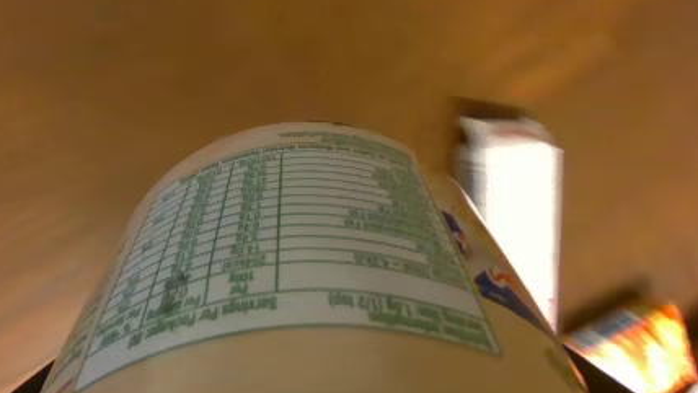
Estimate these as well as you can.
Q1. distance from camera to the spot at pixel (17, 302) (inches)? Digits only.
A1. 10.2

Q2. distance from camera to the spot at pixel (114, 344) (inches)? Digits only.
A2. 2.3

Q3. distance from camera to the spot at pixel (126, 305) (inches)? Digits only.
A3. 2.5

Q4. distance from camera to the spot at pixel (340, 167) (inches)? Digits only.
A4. 3.2

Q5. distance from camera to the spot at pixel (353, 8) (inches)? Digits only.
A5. 11.5

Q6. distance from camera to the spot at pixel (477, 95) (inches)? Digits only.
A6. 12.7

